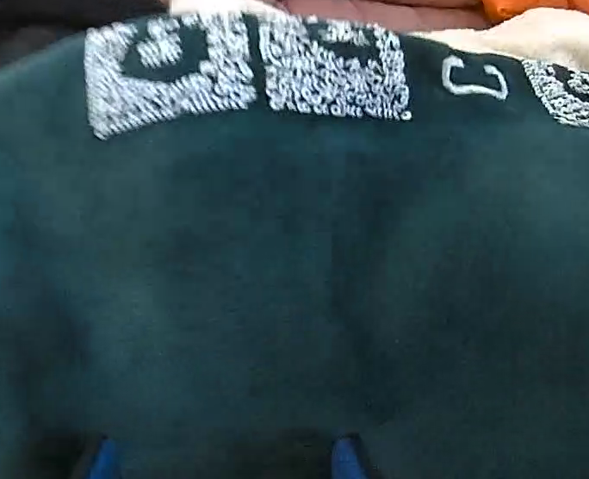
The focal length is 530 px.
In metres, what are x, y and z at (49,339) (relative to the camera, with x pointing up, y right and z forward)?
(-0.023, -0.060, 0.118)

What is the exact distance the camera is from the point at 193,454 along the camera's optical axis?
0.361 feet

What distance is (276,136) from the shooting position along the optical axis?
0.466ft

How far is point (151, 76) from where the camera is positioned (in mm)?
145

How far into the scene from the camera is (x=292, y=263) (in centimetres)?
13.1

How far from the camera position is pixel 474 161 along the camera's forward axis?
14.9cm

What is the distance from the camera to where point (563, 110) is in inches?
6.49

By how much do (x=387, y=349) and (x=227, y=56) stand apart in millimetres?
92

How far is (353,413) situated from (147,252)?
6.4 centimetres

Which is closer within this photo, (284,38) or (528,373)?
(528,373)

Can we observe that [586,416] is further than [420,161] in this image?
No

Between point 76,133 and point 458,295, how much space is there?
113mm

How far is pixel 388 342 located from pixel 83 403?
7.5 cm

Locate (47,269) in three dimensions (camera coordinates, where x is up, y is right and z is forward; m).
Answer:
(-0.006, -0.063, 0.126)

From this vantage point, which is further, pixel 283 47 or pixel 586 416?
pixel 283 47

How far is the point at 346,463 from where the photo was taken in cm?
10.0

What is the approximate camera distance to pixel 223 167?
0.450 ft

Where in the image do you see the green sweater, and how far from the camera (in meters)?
(393, 301), 0.131 meters
